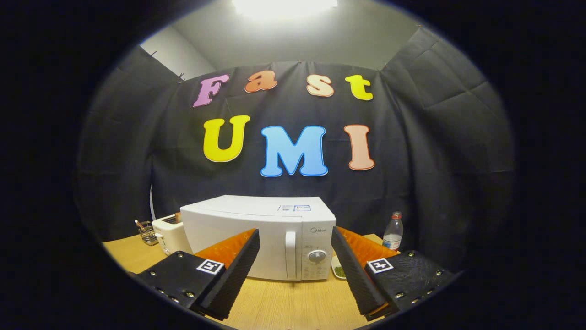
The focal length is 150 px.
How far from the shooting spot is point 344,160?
28.94 inches

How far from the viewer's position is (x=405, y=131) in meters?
0.670

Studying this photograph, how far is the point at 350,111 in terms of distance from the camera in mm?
770

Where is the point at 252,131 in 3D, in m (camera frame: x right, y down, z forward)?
(-0.243, -0.247, 0.765)

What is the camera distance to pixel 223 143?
0.757 m

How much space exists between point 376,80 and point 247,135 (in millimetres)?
982

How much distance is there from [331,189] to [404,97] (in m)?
0.777

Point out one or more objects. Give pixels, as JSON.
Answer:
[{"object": "table", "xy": [284, 303]}]

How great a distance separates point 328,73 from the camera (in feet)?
2.653

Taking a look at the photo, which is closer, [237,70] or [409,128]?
[409,128]

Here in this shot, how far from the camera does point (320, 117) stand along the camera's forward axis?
76.7 centimetres

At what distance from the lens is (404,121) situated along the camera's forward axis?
0.664 metres

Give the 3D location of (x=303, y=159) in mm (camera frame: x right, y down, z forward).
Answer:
(30, -66, 739)

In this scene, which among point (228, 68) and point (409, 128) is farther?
point (228, 68)

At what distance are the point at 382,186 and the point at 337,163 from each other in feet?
0.957

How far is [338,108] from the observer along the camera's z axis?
0.773m

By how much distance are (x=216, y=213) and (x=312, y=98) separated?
822 mm
